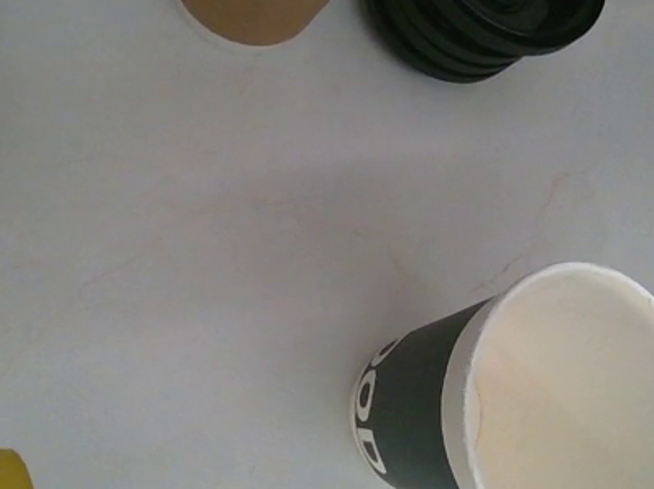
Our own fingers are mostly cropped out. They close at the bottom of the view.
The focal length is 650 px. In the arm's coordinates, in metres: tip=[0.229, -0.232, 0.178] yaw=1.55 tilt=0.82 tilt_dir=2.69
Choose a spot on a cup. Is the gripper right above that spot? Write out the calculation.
Cup: pixel (541, 414)
Spot straight below the gripper: (172, 449)
Gap right in the image ≈ 0.138 m
Gap up in the image ≈ 0.012 m
Image right, in the arm's axes = (cos(yaw), sin(yaw)) = (cos(1.55), sin(1.55)) = (0.021, 1.000)
Image up, in the arm's axes = (-sin(yaw), cos(yaw)) = (-1.000, 0.021)
Move = gap right · image right + gap up · image up = 0.138 · (0.021, 1.000) + 0.012 · (-1.000, 0.021) = (-0.009, 0.138) m
Goal = tip + move = (0.229, -0.232) + (-0.009, 0.138) = (0.220, -0.094) m
Distance to move = √((-0.009)² + 0.138²) = 0.138 m
Lined up (within 0.02 m)? 0.138 ≥ 0.02, so no
